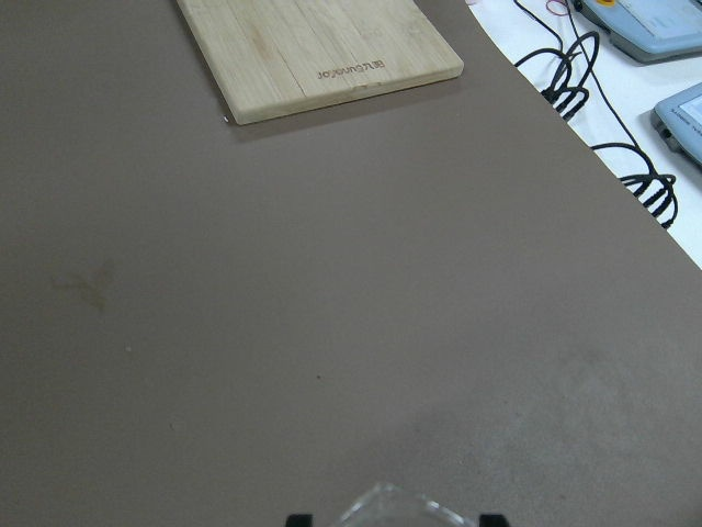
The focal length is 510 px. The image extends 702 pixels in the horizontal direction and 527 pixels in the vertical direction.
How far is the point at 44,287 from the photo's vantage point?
0.34m

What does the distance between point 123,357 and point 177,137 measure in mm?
194

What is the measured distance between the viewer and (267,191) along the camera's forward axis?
1.353ft

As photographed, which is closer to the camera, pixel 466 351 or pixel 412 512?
pixel 412 512

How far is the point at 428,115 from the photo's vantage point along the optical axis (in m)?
0.49

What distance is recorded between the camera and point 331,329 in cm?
35.8

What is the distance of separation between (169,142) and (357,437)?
0.923 ft

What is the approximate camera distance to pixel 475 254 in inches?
16.20

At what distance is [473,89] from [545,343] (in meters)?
0.28

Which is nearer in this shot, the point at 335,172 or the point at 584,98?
the point at 335,172

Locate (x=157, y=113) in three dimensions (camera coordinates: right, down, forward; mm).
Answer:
(-168, -128, 438)

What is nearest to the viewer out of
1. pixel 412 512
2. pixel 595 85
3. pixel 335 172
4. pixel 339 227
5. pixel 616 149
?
pixel 412 512

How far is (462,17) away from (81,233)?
0.46 m

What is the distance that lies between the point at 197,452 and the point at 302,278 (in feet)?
0.45

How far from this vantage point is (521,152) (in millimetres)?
480

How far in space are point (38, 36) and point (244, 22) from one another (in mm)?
187

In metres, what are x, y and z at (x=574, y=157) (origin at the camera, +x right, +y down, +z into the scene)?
(0.213, -0.100, 0.487)

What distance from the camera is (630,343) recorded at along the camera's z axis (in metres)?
0.39

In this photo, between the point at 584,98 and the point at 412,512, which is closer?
the point at 412,512

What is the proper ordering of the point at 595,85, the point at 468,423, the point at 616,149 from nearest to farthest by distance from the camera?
the point at 468,423
the point at 616,149
the point at 595,85

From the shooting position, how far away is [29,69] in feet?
1.45

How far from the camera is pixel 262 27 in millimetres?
493

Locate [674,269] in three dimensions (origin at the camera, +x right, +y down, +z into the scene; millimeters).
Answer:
(275, 7, 433)
